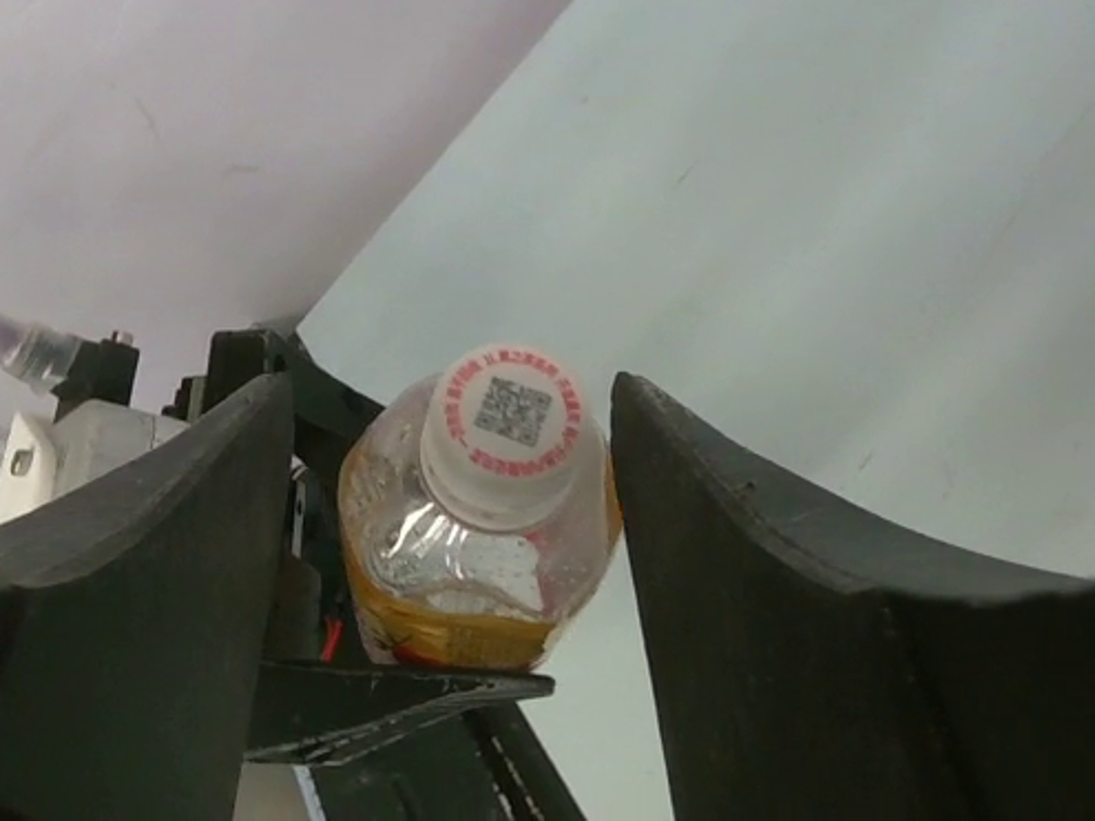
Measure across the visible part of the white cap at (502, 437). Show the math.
True size ≈ 3.8 cm
Edge pixels: (436, 499), (572, 375)
Size in the image = sqrt((572 - 436)^2 + (499 - 375)^2) = 184 px
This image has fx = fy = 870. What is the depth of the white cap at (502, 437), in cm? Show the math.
Depth = focal length * true size / size in the image = 870 * 3.8 / 184 = 18.0 cm
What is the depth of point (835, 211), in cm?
52.0
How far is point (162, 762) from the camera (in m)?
0.085
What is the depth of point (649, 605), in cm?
11.9
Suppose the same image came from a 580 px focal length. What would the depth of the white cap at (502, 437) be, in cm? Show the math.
Depth = focal length * true size / size in the image = 580 * 3.8 / 184 = 12.0 cm
